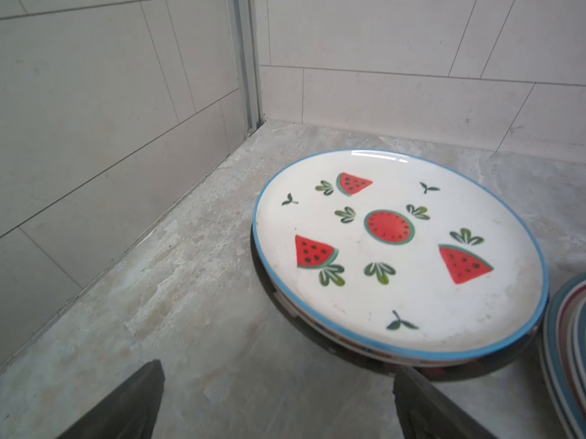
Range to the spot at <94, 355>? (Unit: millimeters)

164

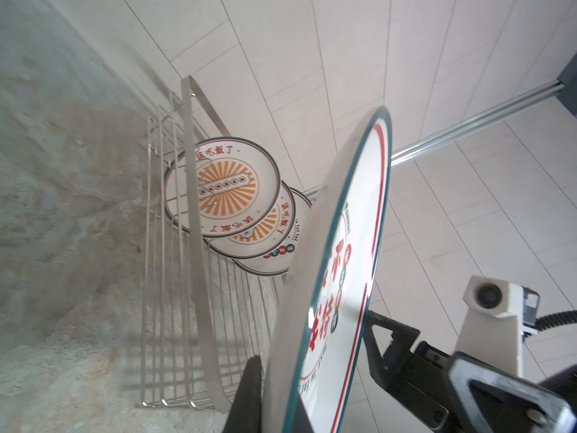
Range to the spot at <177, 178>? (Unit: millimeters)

358

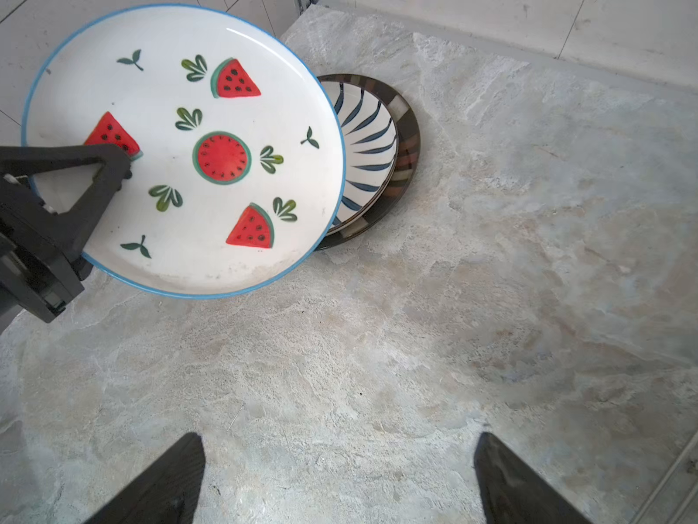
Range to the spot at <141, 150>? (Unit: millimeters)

203

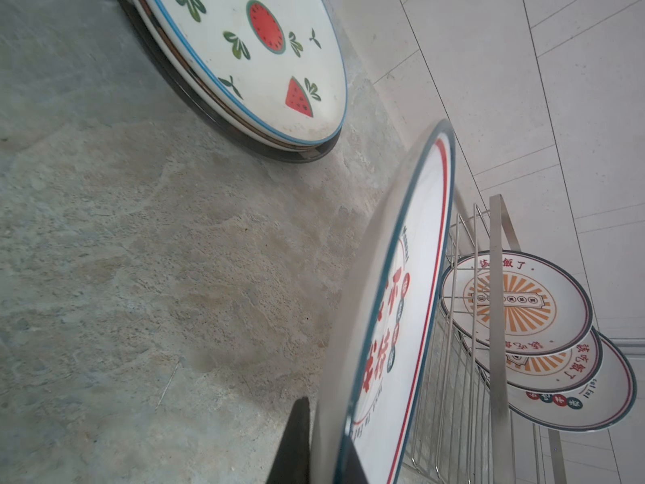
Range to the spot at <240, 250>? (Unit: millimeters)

201

